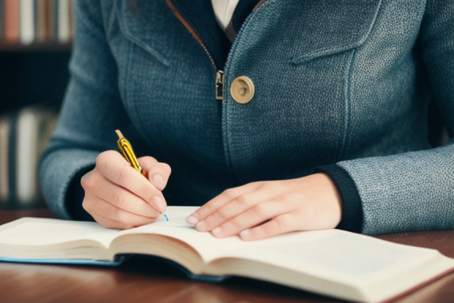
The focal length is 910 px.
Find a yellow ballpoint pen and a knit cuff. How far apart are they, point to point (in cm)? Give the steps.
Yellow ballpoint pen: pixel (131, 156), depth ≈ 98.0 cm
Knit cuff: pixel (346, 196), depth ≈ 93.5 cm
Gap across the image ≈ 22.9 cm
Depth gap = 98.0 - 93.5 = 4.5 cm
Straight-line distance = √(gap across the image² + depth gap²) = √(22.9² + 4.5²) = 23.3 cm
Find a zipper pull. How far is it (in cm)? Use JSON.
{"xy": [219, 84], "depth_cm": 110.8}
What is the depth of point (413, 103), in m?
1.191
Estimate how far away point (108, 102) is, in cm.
132.8
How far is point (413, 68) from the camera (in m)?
1.142
